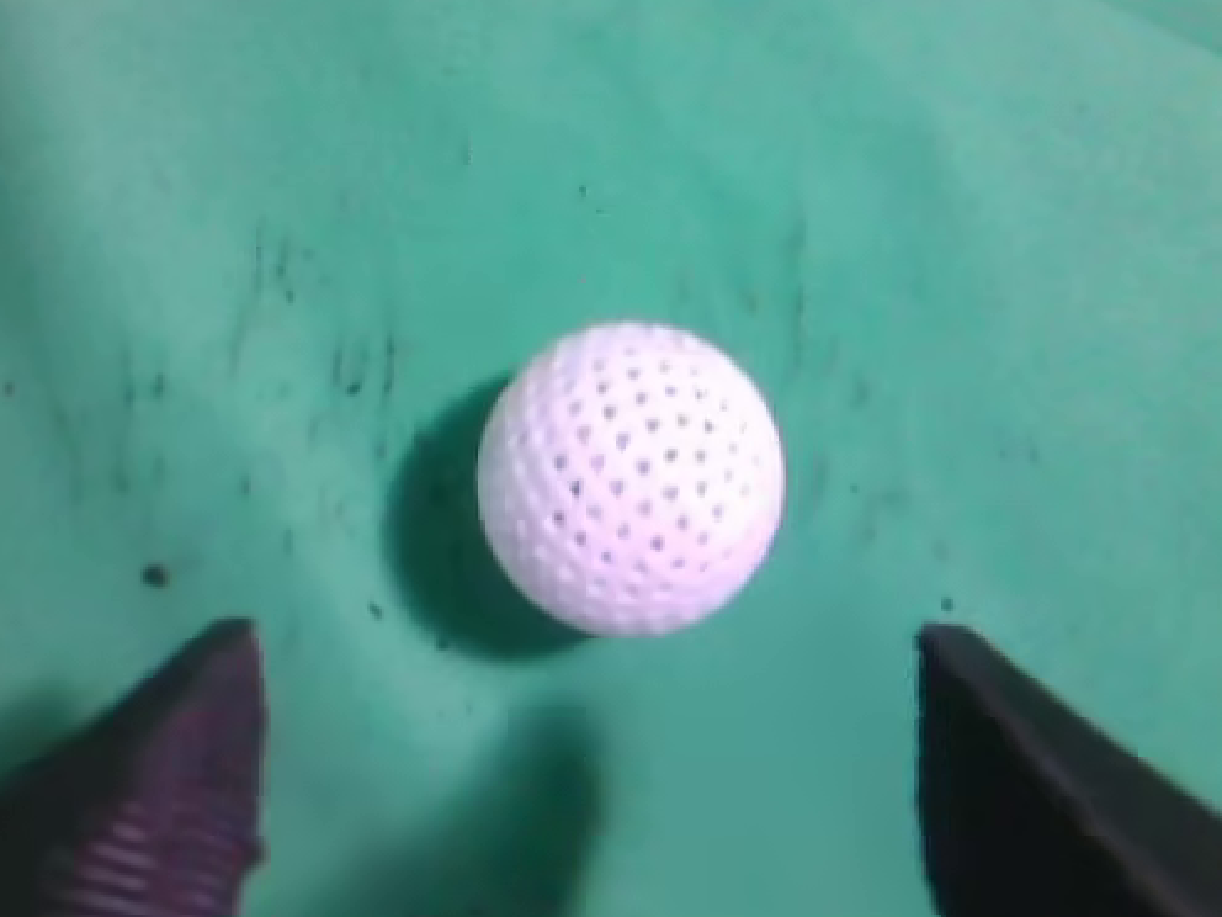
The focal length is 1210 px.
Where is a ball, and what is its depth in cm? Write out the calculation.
Position in the image: (631, 449)
Opposite edges: (631, 324), (631, 634)
Size in pixels = 634 - 324 = 310 px
Physical size ≈ 4.0 cm
Distance from the camera = focal length * physical size / size in pixels = 1210 * 4.0 / 310 = 15.6 cm
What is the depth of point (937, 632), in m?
0.113
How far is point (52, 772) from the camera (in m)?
0.087
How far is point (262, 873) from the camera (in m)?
0.188
